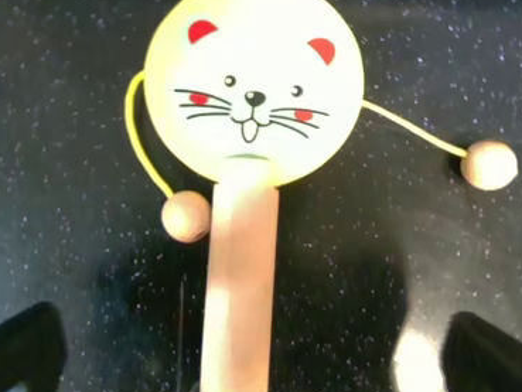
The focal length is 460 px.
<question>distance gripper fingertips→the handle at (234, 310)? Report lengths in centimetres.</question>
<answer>0.5 cm</answer>
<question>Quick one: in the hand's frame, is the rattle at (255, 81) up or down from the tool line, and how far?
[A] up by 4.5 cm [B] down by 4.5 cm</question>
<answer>[A] up by 4.5 cm</answer>
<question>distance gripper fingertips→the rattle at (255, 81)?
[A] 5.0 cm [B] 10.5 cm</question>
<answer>[A] 5.0 cm</answer>
